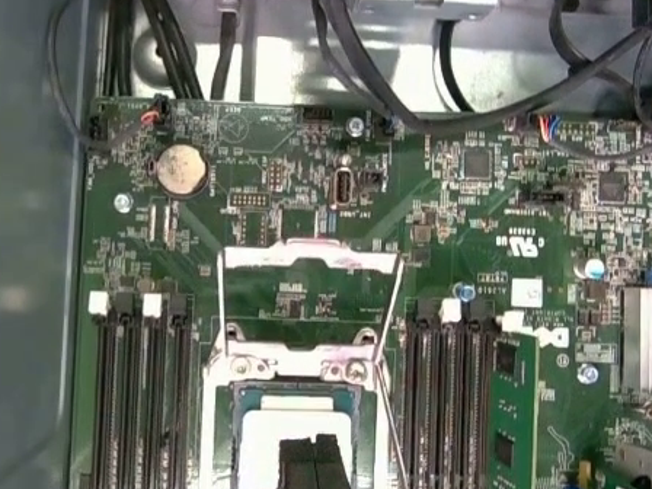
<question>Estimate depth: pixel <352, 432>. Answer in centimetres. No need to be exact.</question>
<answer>Estimated at 23 cm.</answer>
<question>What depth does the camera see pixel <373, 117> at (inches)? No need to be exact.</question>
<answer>The depth is 10 in.</answer>
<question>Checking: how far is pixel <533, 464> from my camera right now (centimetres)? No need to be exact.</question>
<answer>Roughly 21 cm.</answer>
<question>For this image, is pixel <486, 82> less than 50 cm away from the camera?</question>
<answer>Yep</answer>
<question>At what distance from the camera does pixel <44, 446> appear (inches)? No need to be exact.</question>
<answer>Roughly 8 in.</answer>
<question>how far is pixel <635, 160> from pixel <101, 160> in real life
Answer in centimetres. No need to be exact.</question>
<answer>It's about 22 cm.</answer>
